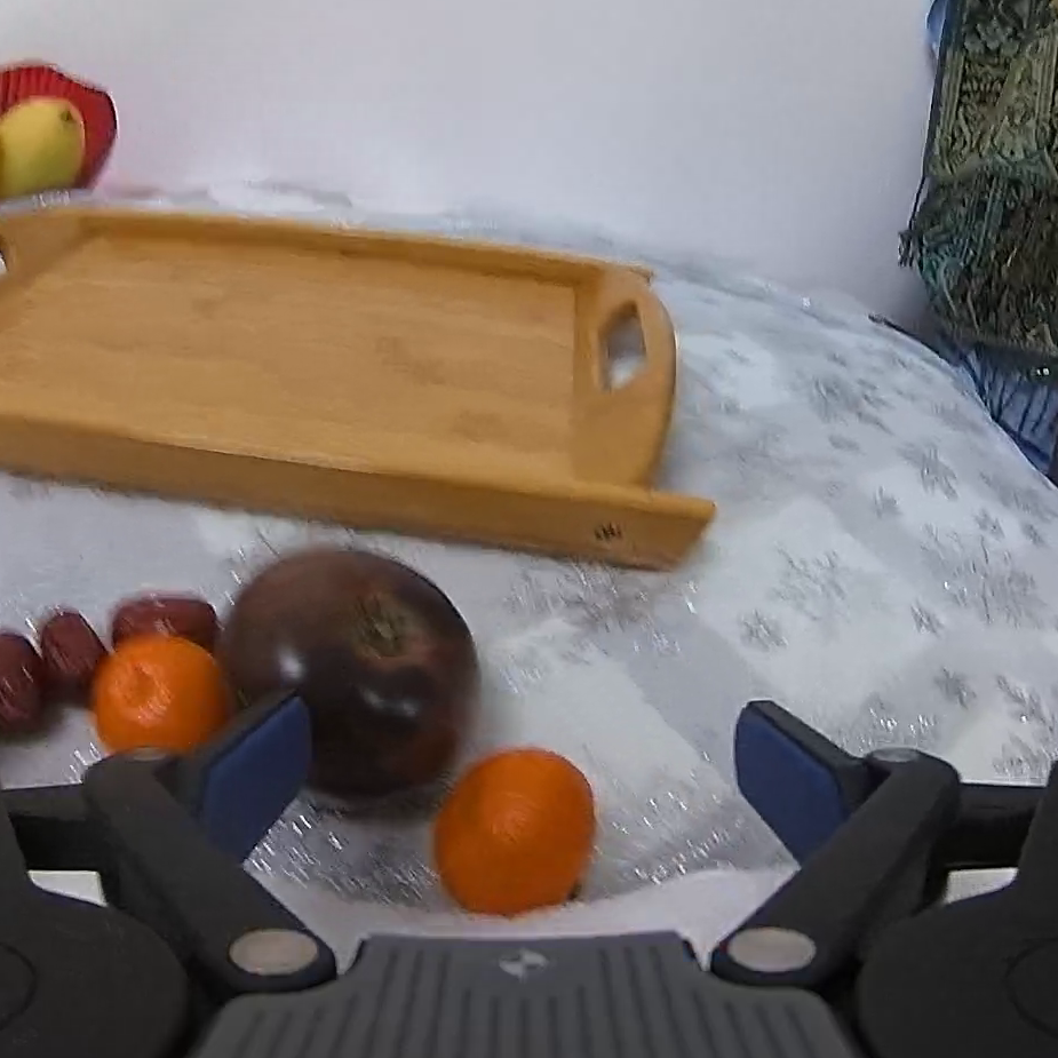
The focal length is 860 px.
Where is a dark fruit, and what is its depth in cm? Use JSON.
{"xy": [374, 647], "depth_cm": 18.4}
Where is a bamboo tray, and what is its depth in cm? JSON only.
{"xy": [362, 379], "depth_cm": 34.8}
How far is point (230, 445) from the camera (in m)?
0.259
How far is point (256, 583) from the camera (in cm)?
19.8
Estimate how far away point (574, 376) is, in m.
0.378
